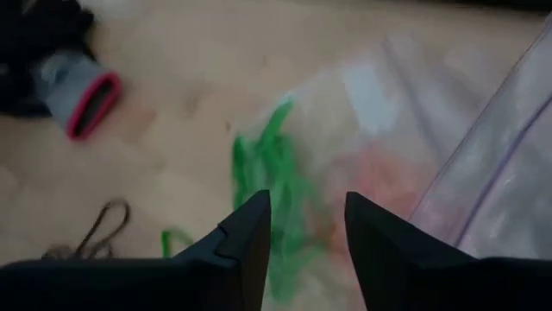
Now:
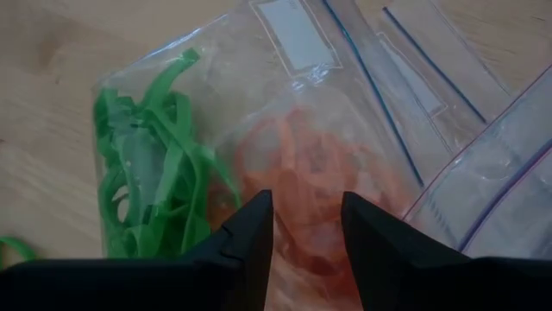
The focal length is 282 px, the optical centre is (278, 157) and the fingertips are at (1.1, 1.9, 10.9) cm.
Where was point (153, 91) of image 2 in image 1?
[267, 134]
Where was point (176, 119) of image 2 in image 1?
[282, 156]
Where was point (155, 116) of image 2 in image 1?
[268, 154]
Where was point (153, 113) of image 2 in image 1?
[266, 152]
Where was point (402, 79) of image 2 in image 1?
[447, 117]
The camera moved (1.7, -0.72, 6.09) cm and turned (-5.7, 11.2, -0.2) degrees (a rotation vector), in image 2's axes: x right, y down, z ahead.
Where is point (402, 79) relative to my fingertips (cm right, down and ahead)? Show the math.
Same point in image 1: (447, 117)
Lens distortion: small, but the shift is too small to rely on once the turn is undone
Depth by eye: about 14.7 cm
Right of the camera = (x - centre x) * depth / focal length = (402 - 278) * 14.7 / 282 = 6.5 cm
Down from the camera = (y - centre y) * depth / focal length = (79 - 157) * 14.7 / 282 = -4.1 cm
From the fingertips = (right, down, depth) - fingertips = (6.5, -4.1, 14.7) - (1.1, 1.9, 10.9) = (5.4, -6.0, 3.8) cm
Between the fingers? no
